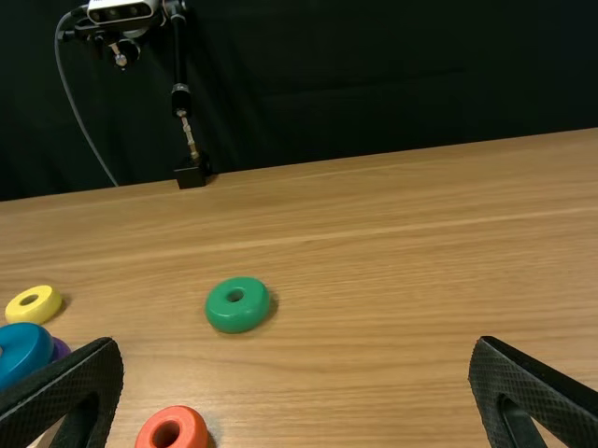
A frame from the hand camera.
Input: Estimate how far from the lens pixel (239, 56) is. Report lengths in centimeters.
Output: 63.6 cm.
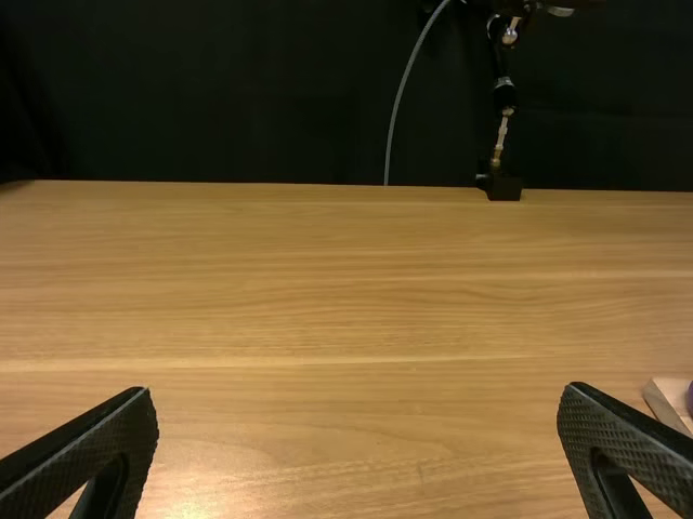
Input: Estimate how far from the lens pixel (190, 162) is. Report lengths in centimeters.
Output: 67.1 cm.
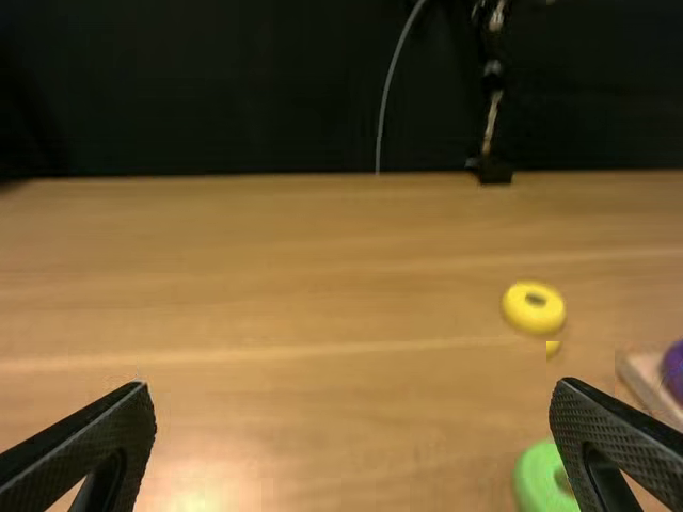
Input: Estimate how far from the lens pixel (493, 403) is. Report lengths in centimeters.
Output: 27.0 cm.
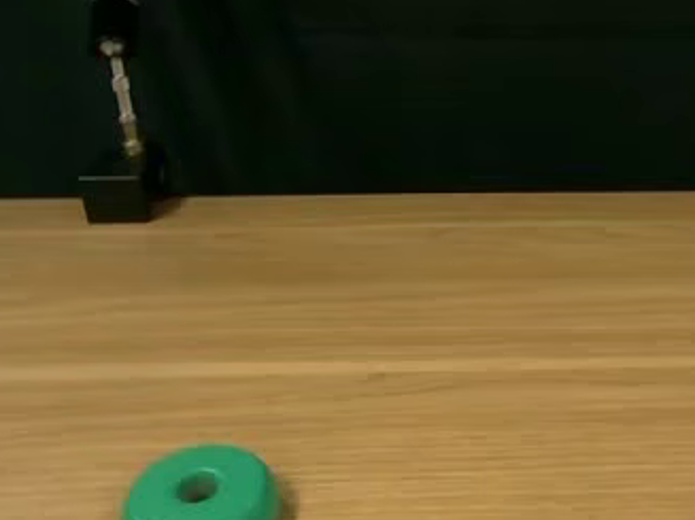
Input: Estimate how far from the lens pixel (647, 111) is. Report lengths in centimeters.
Output: 67.6 cm.
